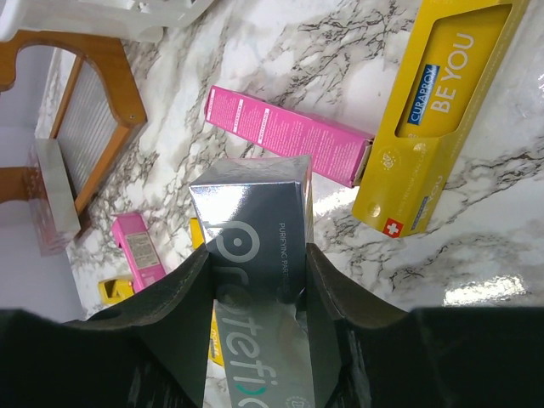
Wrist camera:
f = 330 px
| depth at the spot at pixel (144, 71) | 432 mm |
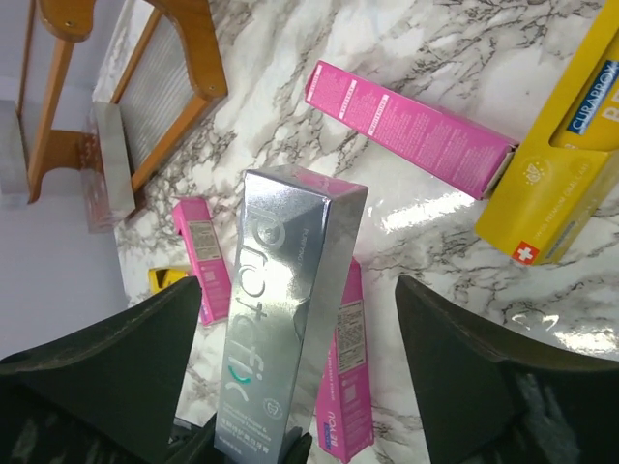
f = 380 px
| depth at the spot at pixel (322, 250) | 152 mm |
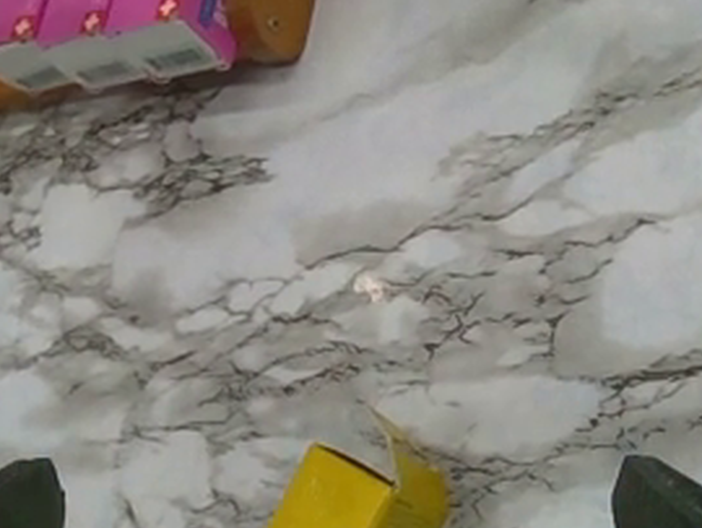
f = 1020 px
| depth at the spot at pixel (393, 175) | 365 mm |
